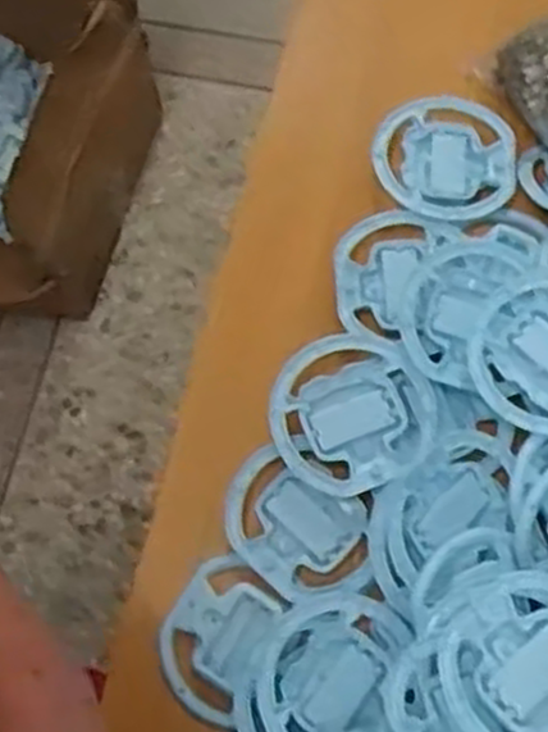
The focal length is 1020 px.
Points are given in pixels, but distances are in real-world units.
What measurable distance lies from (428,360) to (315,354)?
7.7cm

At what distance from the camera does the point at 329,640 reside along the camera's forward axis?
64.6cm

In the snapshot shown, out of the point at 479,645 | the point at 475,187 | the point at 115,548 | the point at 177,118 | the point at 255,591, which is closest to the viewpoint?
the point at 479,645

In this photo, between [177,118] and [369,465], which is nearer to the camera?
[369,465]

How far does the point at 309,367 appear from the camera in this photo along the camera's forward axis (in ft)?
2.242

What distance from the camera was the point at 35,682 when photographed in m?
0.413

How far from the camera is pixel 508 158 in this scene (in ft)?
2.451

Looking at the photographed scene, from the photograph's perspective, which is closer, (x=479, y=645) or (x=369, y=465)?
(x=479, y=645)

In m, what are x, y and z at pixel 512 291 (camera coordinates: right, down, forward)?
(0.160, -0.050, 0.692)

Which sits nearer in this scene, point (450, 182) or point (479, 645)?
point (479, 645)

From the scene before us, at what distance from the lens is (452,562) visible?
646 mm

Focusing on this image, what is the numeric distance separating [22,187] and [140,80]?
38.8 centimetres

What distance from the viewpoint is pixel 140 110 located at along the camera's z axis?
5.359 feet

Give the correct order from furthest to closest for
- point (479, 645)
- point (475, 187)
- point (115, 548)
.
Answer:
point (115, 548) > point (475, 187) > point (479, 645)

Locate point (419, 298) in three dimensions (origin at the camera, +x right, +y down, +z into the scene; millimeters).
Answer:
(99, -47, 704)

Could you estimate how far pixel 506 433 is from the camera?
0.679 m

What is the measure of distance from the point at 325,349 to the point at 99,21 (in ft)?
2.864

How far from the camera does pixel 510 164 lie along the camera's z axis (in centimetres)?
74.5

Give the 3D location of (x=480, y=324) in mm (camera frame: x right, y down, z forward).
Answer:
(137, -28, 688)

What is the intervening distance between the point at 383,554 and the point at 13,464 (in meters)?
1.003

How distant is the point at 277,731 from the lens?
620 millimetres

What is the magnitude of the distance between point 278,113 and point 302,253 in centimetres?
12.8

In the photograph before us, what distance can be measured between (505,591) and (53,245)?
93.6 centimetres
